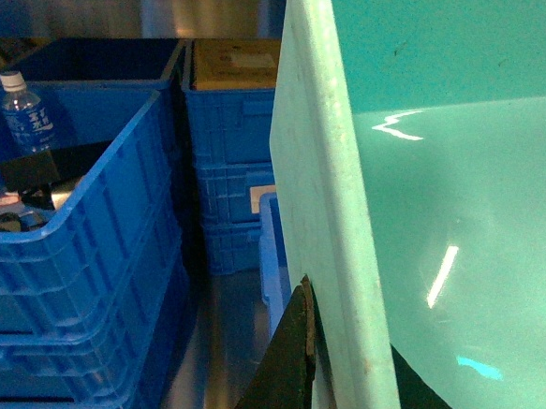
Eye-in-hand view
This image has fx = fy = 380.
### Which of pixel (x=511, y=126) and pixel (x=387, y=360) is the camera farther from? Use a full sentence.
Given pixel (x=511, y=126) and pixel (x=387, y=360), the farther one from the lens is pixel (x=511, y=126).

### Which of pixel (x=211, y=104) and pixel (x=401, y=140) is the camera farther from? Use a full sentence.
Given pixel (x=211, y=104) and pixel (x=401, y=140), the farther one from the lens is pixel (x=211, y=104).

### Which of pixel (x=190, y=177) and pixel (x=515, y=341) is the camera farther from? Use a full sentence.
Given pixel (x=190, y=177) and pixel (x=515, y=341), the farther one from the lens is pixel (x=190, y=177).

### Please report the distance between the lens and pixel (x=218, y=248). Use a full sentence.
Pixel (x=218, y=248) has a depth from the camera of 93.3 centimetres.

### Estimate the distance that separates pixel (x=511, y=126) and pixel (x=211, y=104). Use a full sentence.
Taking depth into account, pixel (x=511, y=126) and pixel (x=211, y=104) are 60.4 centimetres apart.

### Distance from pixel (x=401, y=140) to pixel (x=218, y=248)? Use a full sentence.
A straight line from pixel (x=218, y=248) to pixel (x=401, y=140) would be 80.5 centimetres long.

### How far are pixel (x=387, y=360) and pixel (x=515, y=341) from each other? Use a full sentence.
The vector from pixel (x=387, y=360) to pixel (x=515, y=341) has a length of 11.8 centimetres.

